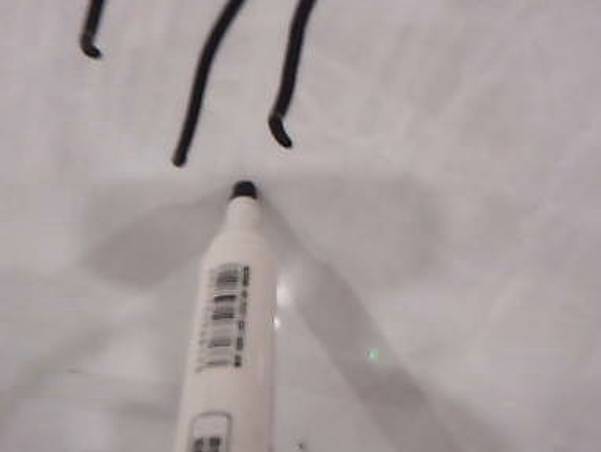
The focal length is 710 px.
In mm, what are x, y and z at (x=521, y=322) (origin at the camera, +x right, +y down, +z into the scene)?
(51, 22, 165)

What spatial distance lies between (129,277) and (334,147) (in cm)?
6.3

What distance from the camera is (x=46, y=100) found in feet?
0.529

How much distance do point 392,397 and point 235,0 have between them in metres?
0.102

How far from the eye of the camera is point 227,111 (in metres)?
0.155

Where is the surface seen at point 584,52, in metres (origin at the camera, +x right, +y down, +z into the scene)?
(0.052, -0.032, 0.138)

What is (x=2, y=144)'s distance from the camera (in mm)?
168

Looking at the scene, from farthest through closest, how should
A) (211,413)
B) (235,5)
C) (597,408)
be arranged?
1. (597,408)
2. (235,5)
3. (211,413)

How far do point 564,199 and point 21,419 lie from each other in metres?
0.162

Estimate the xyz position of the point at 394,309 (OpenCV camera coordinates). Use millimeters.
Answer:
(22, 20, 169)

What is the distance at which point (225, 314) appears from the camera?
0.396 ft

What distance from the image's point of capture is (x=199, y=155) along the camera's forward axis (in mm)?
160

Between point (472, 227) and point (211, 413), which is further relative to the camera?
point (472, 227)

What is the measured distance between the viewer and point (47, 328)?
0.191 meters

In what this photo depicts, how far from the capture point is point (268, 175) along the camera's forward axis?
16.0cm

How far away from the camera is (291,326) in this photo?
0.580ft

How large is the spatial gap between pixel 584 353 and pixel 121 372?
118mm

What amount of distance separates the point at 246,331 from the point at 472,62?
0.069 m

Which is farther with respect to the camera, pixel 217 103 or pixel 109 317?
pixel 109 317

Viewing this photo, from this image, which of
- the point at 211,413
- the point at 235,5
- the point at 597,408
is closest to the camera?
the point at 211,413

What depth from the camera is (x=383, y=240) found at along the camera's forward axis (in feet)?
0.531
